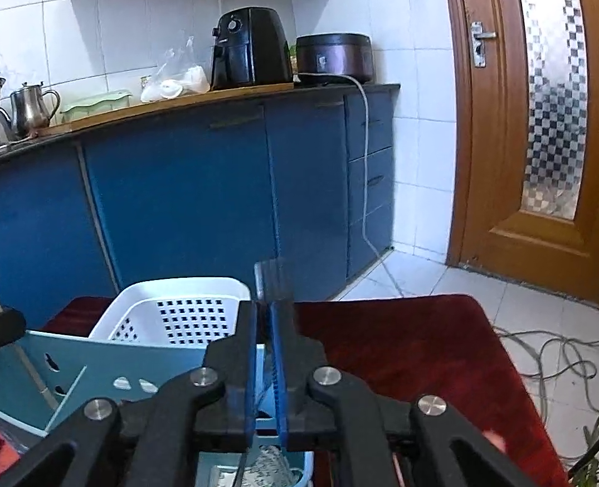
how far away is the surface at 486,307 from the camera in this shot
The photo places the surface at 486,307 at a depth of 47.1 in.
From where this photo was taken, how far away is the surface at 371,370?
The distance from the camera to the surface at 371,370 is 12.0 in.
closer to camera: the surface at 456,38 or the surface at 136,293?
Measured from the camera, the closer of the surface at 456,38 and the surface at 136,293 is the surface at 136,293.
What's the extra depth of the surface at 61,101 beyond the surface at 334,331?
In this image, the surface at 61,101 is behind the surface at 334,331 by roughly 17.5 in.
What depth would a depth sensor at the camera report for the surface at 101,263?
The surface at 101,263 appears at a camera distance of 23.2 in.
